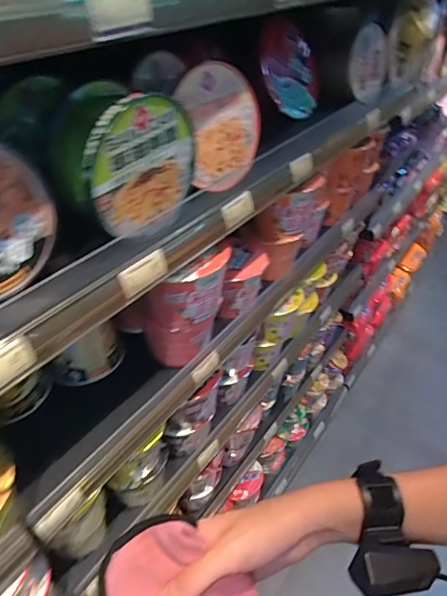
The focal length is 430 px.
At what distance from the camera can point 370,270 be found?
1.61 metres

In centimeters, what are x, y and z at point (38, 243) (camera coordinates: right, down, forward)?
(-19.0, -5.6, 44.3)

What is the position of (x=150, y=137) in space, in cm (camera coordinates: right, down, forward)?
(-7.9, -17.4, 46.7)

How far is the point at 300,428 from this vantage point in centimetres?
147.7

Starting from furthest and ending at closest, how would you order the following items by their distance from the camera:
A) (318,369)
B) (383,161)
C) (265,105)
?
(318,369) > (383,161) > (265,105)

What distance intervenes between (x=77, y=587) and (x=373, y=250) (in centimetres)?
131.8

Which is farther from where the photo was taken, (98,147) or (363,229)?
(363,229)

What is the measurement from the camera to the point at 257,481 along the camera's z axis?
1.27 metres

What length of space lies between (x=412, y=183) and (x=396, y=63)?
58.6 centimetres

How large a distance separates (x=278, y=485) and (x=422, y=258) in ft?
4.66

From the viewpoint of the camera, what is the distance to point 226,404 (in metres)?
1.00

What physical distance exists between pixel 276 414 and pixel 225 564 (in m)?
0.97

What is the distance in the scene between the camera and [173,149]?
0.50 metres

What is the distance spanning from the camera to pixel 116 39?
0.38 m

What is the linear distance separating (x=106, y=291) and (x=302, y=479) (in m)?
1.39

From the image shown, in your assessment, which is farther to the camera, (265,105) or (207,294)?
(265,105)

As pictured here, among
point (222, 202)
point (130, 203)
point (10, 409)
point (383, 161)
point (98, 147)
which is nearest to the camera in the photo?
point (98, 147)

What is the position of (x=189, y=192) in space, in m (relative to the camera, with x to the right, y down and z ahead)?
(-0.046, -0.141, 0.575)

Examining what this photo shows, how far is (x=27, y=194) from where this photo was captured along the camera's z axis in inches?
16.52

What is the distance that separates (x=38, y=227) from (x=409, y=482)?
0.43m

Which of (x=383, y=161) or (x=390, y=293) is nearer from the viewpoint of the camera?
(x=383, y=161)

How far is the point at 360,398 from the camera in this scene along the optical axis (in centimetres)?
181.3

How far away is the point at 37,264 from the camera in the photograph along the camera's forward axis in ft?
1.47
